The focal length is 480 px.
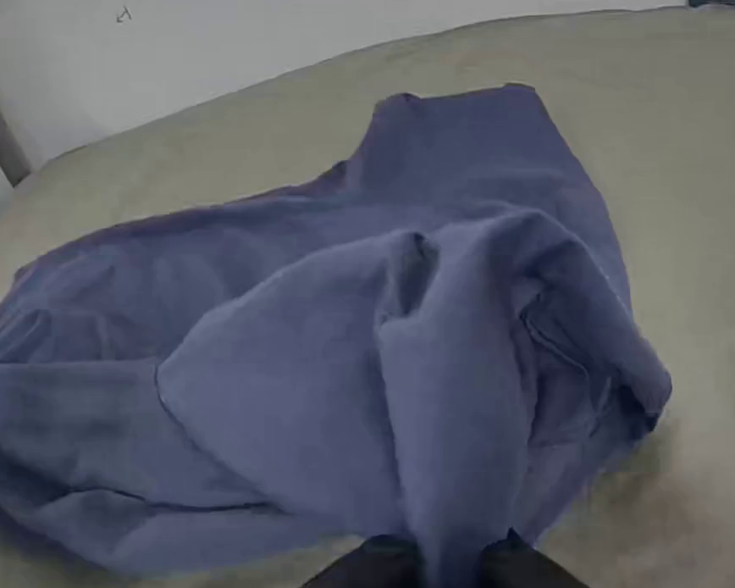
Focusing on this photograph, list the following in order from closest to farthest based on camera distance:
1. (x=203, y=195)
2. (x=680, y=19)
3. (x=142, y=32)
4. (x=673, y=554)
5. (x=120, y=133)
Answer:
(x=673, y=554) → (x=203, y=195) → (x=680, y=19) → (x=142, y=32) → (x=120, y=133)

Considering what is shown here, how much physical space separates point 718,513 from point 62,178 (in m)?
1.181

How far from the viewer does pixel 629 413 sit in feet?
0.509

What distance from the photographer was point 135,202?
562 mm

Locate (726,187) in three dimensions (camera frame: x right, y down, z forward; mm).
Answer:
(223, -71, 242)

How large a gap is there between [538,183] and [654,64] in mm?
305

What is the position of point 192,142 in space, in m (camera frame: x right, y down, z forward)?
(-0.273, -0.229, 0.695)

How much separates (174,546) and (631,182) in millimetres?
327

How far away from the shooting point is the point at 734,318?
0.178m

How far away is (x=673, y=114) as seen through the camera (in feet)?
1.073

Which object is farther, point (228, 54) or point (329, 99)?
point (228, 54)

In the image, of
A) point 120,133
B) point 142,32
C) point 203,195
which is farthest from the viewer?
point 120,133

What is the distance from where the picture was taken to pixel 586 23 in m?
0.634

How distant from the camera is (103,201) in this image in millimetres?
633

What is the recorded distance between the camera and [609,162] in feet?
0.989

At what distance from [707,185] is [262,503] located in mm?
309

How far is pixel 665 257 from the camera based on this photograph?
0.720 feet

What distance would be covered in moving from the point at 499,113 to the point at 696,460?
0.297 metres

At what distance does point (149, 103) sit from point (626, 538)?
1.289 meters

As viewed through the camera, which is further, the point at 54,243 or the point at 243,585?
the point at 54,243

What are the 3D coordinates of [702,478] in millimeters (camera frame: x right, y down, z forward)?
(120, 68, 138)

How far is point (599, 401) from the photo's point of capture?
154 millimetres

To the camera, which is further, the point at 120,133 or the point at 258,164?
the point at 120,133
